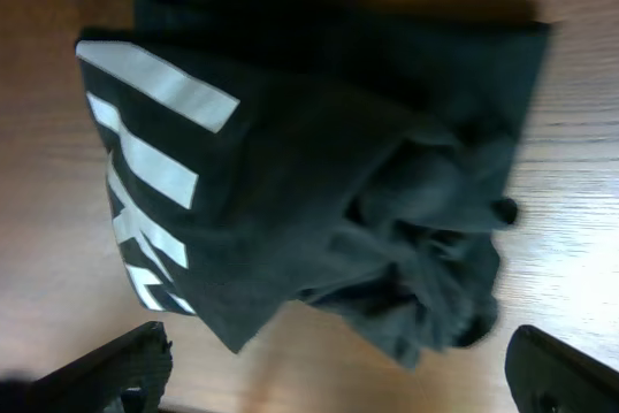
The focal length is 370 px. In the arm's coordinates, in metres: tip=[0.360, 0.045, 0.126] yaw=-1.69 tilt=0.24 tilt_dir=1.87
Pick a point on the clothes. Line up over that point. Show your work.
Clothes: pixel (318, 173)
Going straight down, the gripper lands at: (379, 198)
Error right in the image ≈ -0.026 m
Error up in the image ≈ 0.012 m
Image right, in the arm's axes = (cos(yaw), sin(yaw)) = (cos(-1.69), sin(-1.69)) = (-0.119, -0.993)
Image up, in the arm's axes = (-sin(yaw), cos(yaw)) = (0.993, -0.119)
Move = error right · image right + error up · image up = -0.026 · (-0.119, -0.993) + 0.012 · (0.993, -0.119) = (0.015, 0.024) m
New position = tip + move = (0.360, 0.045) + (0.015, 0.024) = (0.375, 0.069) m
Distance to move = √(0.015² + 0.024²) = 0.028 m
Lined up before moving (within 0.02 m)? 0.028 ≥ 0.02, so no
